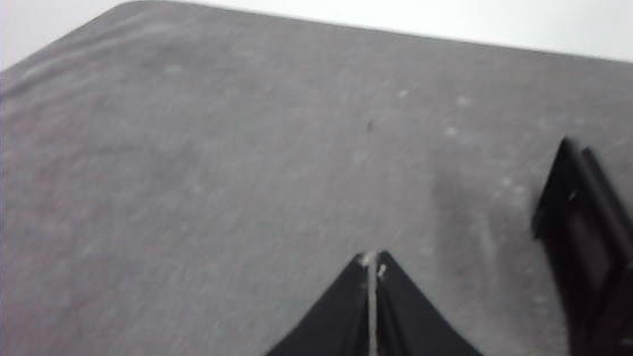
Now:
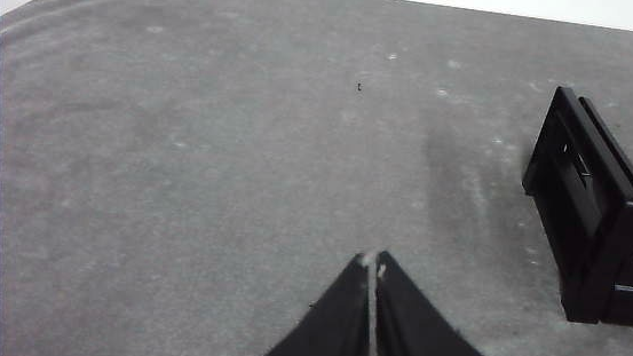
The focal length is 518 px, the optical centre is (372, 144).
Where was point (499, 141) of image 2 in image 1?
[508, 183]
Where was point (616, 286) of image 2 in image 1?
[622, 341]
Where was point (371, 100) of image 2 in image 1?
[382, 140]
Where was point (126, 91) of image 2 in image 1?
[145, 133]
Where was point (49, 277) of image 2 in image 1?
[72, 327]
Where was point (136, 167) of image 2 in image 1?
[155, 213]
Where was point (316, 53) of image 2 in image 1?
[328, 91]
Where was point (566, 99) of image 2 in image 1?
[571, 150]
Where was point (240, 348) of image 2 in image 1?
out of view
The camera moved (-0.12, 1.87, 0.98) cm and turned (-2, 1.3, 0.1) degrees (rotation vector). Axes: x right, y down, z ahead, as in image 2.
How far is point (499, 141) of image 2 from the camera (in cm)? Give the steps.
Match in image 1: (508, 183)
Lens distortion: small
With the camera's turn undone = (508, 183) rotated by (2, -1.3, -0.1) degrees = (495, 164)
Parallax in y = 164 − 141 = 23 px
Pixels from centre = 164 − 144 = 20 px
Depth = (focal length × move down − pixels from centre × move ahead) ÷ parallax = (518 × 1.87 − 20 × 0.98) ÷ 23 = (968.66 − 19.6) ÷ 23 = 949.06 ÷ 23 = 41.3 cm
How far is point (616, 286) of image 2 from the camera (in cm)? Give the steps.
Match in image 1: (622, 341)
Lens distortion: small
With the camera's turn undone = (622, 341) rotated by (2, -1.3, -0.1) degrees = (605, 318)
Parallax in y = 318 − 286 = 32 px
Pixels from centre = 318 − 144 = 174 px
Depth = (focal length × move down − pixels from centre × move ahead) ÷ parallax = (518 × 1.87 − 174 × 0.98) ÷ 32 = (968.66 − 170.52) ÷ 32 = 798.14 ÷ 32 = 24.9 cm
